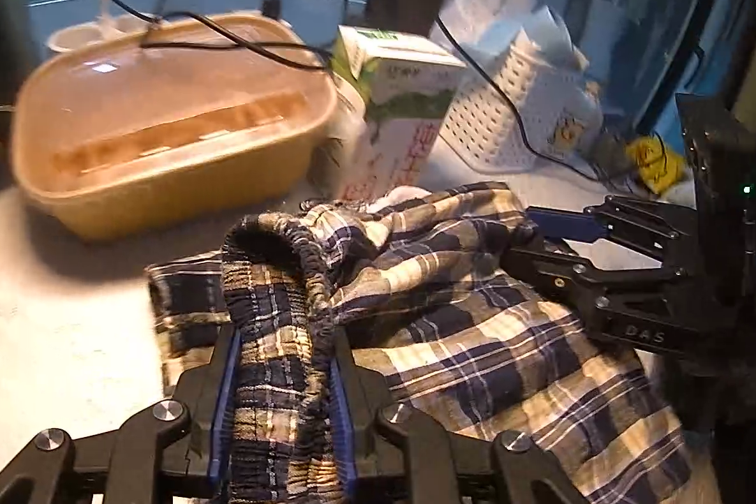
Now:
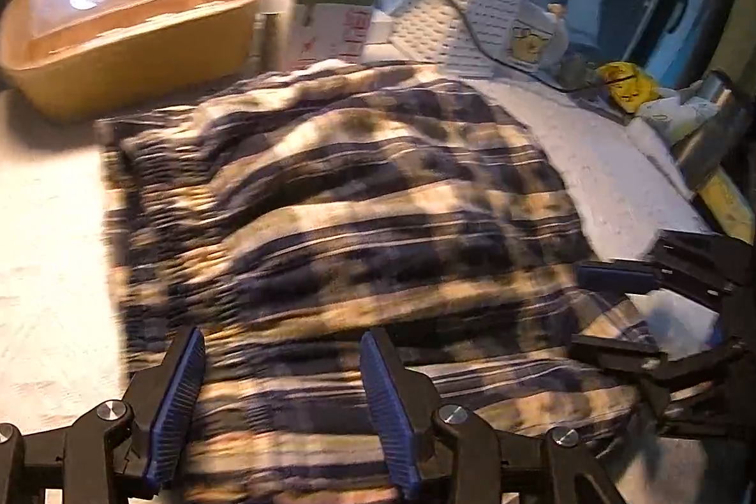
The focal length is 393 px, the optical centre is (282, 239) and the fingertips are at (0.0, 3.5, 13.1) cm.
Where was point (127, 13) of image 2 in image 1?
[175, 127]
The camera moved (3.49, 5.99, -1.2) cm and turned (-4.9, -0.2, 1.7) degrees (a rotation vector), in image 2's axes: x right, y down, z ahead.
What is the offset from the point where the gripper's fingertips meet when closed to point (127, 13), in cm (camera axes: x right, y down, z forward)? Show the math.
Match in image 1: (175, 127)
Lens distortion: too large to triangulate
Estimated depth ≈ 17.8 cm
Right of the camera ≈ -8.5 cm
Down from the camera ≈ -12.4 cm
From the fingertips = (right, down, depth) − fingertips = (-8.5, -12.4, 17.8) − (0.0, 3.5, 13.1) = (-8.5, -15.9, 4.7) cm
Is that point where the fingertips would close? no
